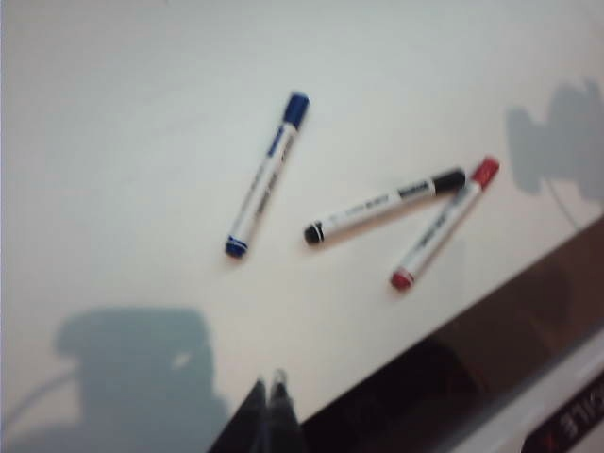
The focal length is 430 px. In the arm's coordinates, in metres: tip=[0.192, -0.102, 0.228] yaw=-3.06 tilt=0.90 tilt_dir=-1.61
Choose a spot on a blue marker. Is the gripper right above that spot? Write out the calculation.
Blue marker: pixel (267, 175)
Spot straight below the gripper: (247, 399)
Gap right in the image: about 0.003 m
Gap up in the image: about 0.156 m
Image right, in the arm's axes = (cos(yaw), sin(yaw)) = (cos(-3.06), sin(-3.06)) = (-0.997, -0.082)
Image up, in the arm's axes = (-sin(yaw), cos(yaw)) = (0.082, -0.997)
Move = gap right * image right + gap up * image up = 0.003 * (-0.997, -0.082) + 0.156 * (0.082, -0.997) = (0.010, -0.156) m
Goal = tip + move = (0.192, -0.102) + (0.010, -0.156) = (0.202, -0.258) m
Length of the move = sqrt(0.010^2 + (-0.156)^2) = 0.156 m
Lined up (within 0.02 m)? 0.156 >= 0.02, so no
